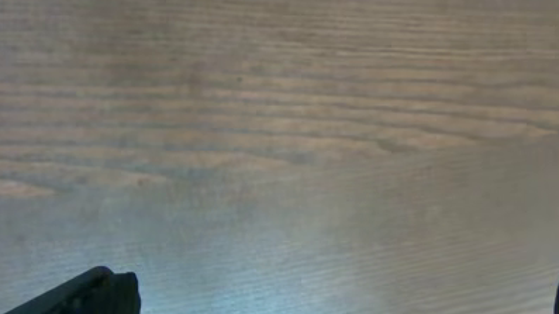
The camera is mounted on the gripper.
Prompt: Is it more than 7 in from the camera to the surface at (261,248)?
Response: Yep

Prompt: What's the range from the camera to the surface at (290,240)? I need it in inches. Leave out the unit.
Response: 14.5

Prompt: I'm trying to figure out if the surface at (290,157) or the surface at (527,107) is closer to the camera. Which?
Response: surface at (290,157)

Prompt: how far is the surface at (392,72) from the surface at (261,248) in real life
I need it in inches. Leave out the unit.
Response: 7.3

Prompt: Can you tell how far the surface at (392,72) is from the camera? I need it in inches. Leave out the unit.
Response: 15.5

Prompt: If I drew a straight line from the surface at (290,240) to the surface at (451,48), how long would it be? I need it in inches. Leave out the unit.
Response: 9.1

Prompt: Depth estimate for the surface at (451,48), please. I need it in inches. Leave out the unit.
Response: 16.1

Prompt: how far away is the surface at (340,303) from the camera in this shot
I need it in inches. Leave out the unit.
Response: 14.8

